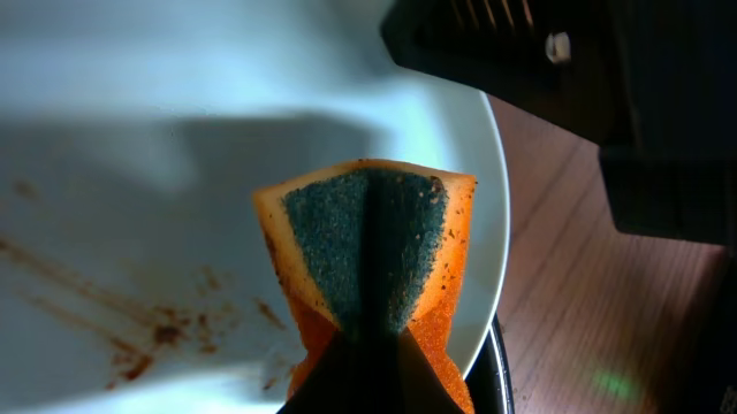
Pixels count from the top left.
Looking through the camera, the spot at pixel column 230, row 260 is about 12 cm away.
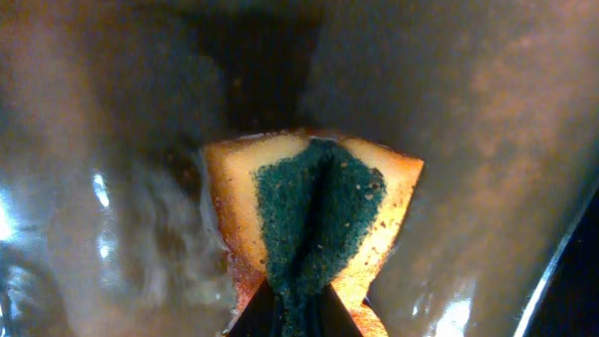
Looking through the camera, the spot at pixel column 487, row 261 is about 11 cm away.
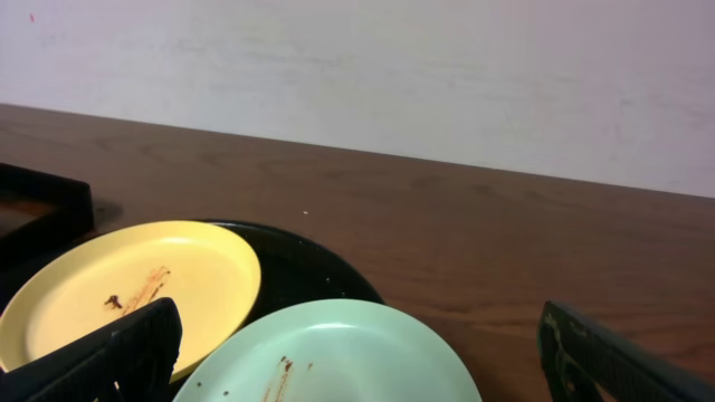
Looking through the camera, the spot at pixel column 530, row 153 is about 56 cm away.
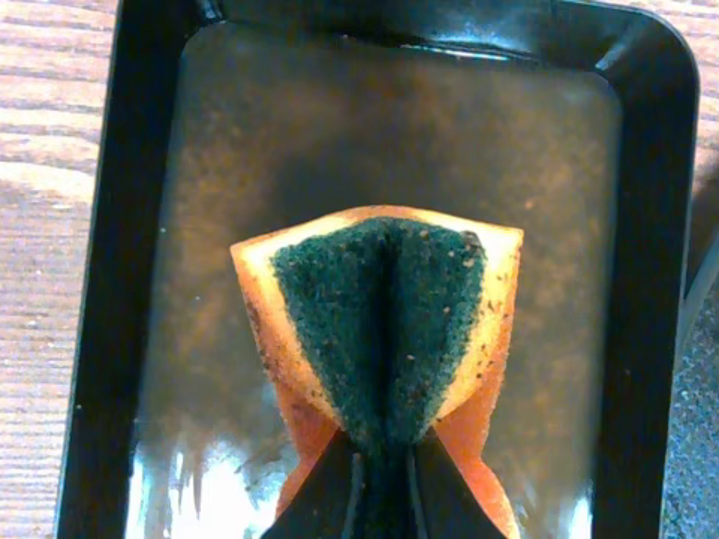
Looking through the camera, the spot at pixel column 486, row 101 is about 19 cm away.
